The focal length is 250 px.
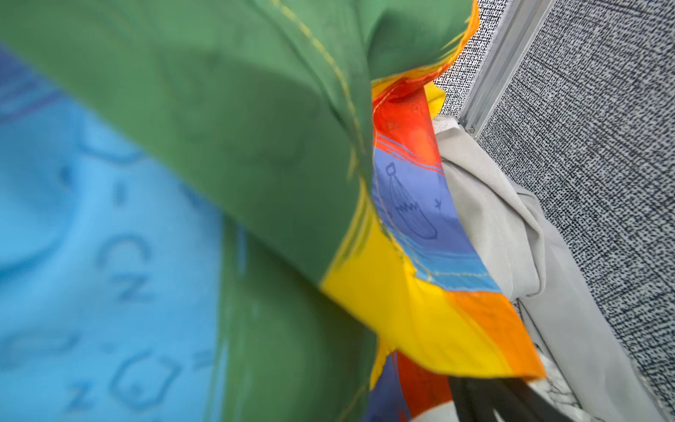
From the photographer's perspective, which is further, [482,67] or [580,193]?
[482,67]

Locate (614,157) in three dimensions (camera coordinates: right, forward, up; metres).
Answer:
(0.285, 0.260, 0.052)

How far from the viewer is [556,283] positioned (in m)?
0.208

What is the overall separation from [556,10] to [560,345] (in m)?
0.383

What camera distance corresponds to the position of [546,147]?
332 mm

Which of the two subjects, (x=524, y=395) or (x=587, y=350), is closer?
(x=524, y=395)

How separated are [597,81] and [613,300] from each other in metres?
0.219

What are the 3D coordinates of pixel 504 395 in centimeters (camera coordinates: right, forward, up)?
(4.6, 7.1, -4.7)

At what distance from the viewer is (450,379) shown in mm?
85

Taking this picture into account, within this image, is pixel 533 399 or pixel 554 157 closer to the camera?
pixel 533 399

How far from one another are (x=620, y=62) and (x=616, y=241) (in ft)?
0.561

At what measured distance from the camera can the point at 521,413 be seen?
0.211 ft

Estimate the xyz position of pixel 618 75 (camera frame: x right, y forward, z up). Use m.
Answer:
(0.289, 0.257, 0.131)

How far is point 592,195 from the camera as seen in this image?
0.916 ft

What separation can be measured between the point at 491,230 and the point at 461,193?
3.1cm

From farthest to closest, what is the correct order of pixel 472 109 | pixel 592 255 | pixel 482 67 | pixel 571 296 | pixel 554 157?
pixel 472 109
pixel 482 67
pixel 554 157
pixel 592 255
pixel 571 296

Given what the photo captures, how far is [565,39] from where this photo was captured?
12.13 inches

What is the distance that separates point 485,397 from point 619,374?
18.3 centimetres

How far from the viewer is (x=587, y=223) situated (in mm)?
284

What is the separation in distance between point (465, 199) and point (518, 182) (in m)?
0.267

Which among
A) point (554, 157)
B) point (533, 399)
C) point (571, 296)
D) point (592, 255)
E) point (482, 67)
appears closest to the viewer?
point (533, 399)

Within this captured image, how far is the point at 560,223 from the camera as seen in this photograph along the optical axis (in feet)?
1.031

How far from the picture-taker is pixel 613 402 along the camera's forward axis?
0.168 m
